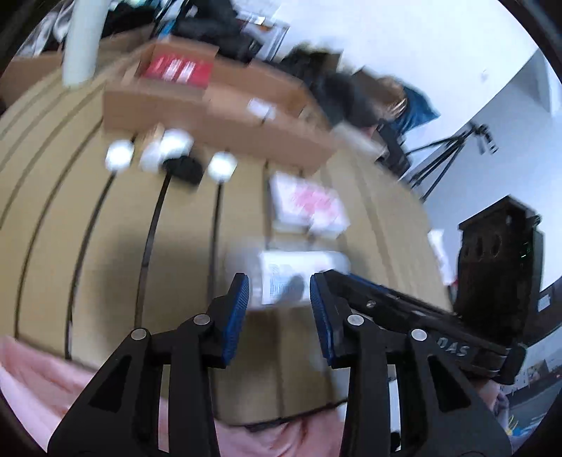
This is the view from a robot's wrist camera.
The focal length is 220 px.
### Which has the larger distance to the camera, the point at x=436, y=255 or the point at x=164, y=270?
The point at x=436, y=255.

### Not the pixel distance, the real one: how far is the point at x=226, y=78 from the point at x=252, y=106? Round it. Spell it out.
Eight centimetres.

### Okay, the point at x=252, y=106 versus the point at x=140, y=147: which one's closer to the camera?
The point at x=140, y=147.

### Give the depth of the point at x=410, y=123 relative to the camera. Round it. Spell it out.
Eighty-three centimetres.

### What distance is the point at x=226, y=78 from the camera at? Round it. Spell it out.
Thirty-three centimetres.

